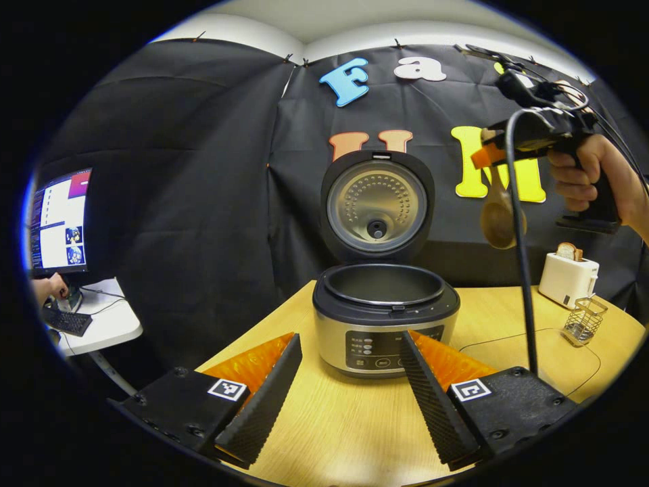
Pixel column 392, row 163 nearer to the lens than the rice cooker seen at column 385, row 318? (Y/N)

N.

Is distance camera to pixel column 482, row 319 smaller than 8.2 inches? (Y/N)

N.

Distance of pixel column 187, row 295 from the lens?

25.3 inches.

Depth reading at pixel column 184, row 317?

24.8 inches.

Tell me how far into the scene pixel column 447, row 168 sits, measured from the camera.

21.9 inches.

Tell me how much more distant pixel column 297, row 210 is than pixel column 449, row 218.

8.8 inches.

